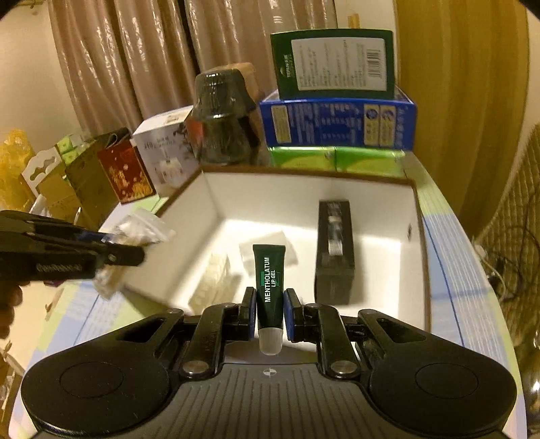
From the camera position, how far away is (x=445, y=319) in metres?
0.261

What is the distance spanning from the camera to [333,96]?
0.372 m

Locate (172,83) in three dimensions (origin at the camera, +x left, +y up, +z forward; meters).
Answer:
(0.568, 0.888, 1.216)

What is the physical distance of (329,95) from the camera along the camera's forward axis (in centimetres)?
37.2

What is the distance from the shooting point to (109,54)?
3.349 ft

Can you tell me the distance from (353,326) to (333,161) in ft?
1.354

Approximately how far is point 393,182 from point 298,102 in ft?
0.694

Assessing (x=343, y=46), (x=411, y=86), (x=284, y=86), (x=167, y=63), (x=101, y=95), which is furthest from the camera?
(x=101, y=95)

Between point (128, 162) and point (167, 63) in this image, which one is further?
point (167, 63)

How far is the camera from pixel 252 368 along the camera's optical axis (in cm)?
5.8

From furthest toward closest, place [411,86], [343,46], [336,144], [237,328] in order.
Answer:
[411,86] → [336,144] → [343,46] → [237,328]

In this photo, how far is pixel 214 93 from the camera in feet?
1.262

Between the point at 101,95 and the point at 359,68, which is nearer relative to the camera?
the point at 359,68

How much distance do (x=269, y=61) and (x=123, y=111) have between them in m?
0.963

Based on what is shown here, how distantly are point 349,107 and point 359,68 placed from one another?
0.073 metres

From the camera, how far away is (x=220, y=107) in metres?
0.396

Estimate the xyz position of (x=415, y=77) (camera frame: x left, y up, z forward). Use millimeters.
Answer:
(-361, 388, 457)

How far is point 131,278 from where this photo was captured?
284 millimetres

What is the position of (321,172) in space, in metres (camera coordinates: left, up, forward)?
(-0.073, 0.087, 0.343)

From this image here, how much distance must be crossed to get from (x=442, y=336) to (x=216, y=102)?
49.9cm

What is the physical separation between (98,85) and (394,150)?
1.823 m

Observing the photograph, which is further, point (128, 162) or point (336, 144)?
point (128, 162)

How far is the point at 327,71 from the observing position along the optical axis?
13.51 inches
